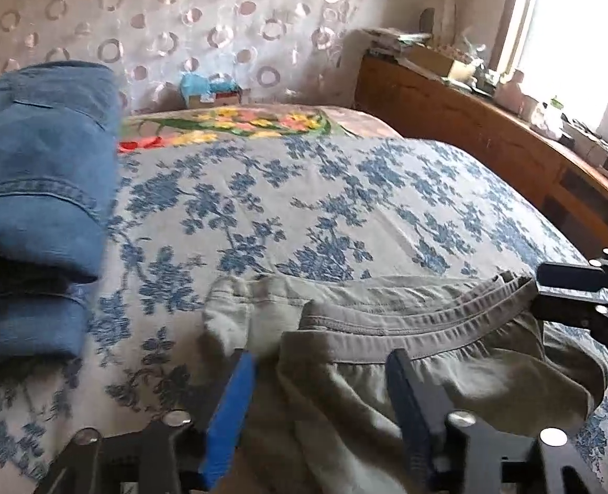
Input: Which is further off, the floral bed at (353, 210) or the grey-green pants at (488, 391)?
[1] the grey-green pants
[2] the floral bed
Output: [2] the floral bed
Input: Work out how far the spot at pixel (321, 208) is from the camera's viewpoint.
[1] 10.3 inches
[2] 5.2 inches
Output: [1] 10.3 inches
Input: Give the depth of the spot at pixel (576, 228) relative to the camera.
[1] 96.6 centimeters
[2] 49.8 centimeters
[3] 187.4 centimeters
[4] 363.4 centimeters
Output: [1] 96.6 centimeters
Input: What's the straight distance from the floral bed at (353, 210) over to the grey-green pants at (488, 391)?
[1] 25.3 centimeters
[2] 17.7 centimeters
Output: [2] 17.7 centimeters
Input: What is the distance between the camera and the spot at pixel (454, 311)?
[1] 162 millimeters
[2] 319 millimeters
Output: [1] 162 millimeters
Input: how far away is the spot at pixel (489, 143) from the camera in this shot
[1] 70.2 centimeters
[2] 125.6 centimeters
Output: [2] 125.6 centimeters
